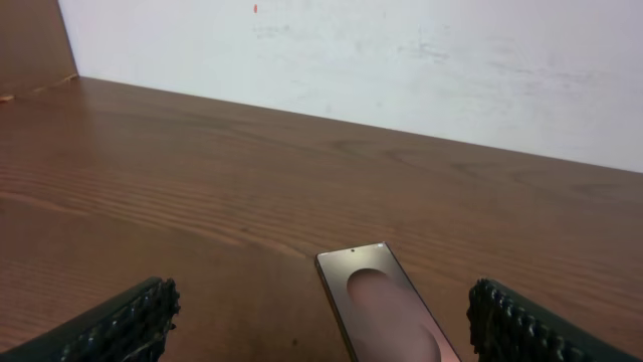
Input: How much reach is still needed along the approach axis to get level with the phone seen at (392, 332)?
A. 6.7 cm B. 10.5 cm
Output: B
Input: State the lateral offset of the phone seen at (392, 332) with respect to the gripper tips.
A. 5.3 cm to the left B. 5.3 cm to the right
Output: B
